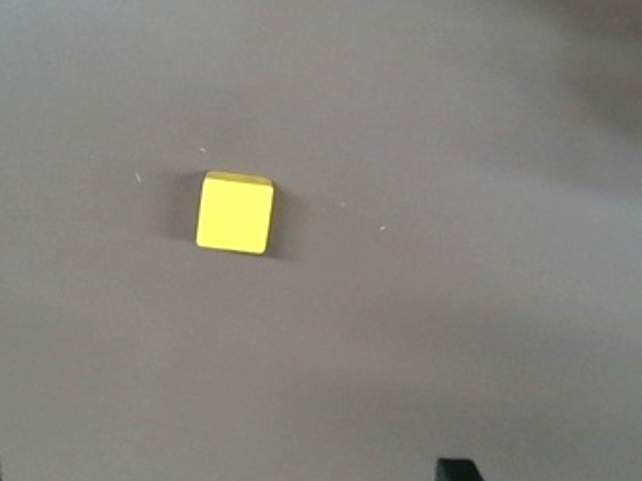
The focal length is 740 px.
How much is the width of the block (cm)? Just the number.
5.0
